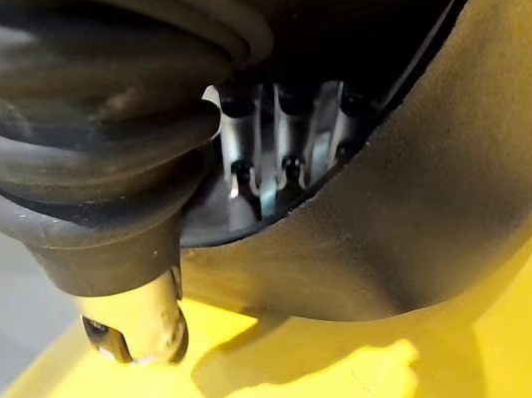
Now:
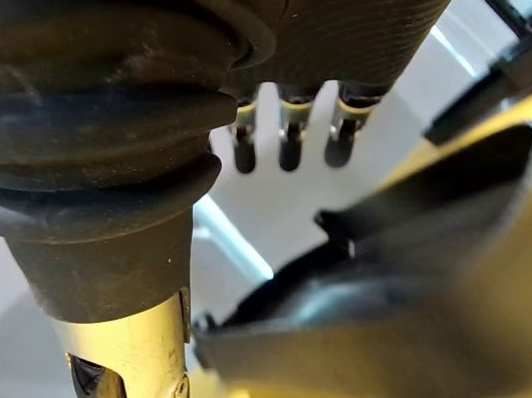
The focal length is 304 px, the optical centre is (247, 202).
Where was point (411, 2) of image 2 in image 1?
on the gripper
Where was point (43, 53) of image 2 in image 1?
on the gripper
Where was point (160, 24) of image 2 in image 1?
on the gripper
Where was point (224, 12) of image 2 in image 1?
on the gripper
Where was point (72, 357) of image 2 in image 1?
on the gripper
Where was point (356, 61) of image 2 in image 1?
on the gripper
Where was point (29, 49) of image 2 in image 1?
on the gripper
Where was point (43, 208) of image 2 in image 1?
on the gripper
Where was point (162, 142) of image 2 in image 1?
on the gripper
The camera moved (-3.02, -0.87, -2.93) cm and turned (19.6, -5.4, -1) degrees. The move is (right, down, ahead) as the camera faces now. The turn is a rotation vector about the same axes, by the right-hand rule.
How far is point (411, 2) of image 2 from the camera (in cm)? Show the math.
In image 1: it moves with the camera, so can't triangulate
Depth ≈ 6.5 cm
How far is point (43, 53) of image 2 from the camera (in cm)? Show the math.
In image 1: it moves with the camera, so can't triangulate
Depth ≈ 4.1 cm
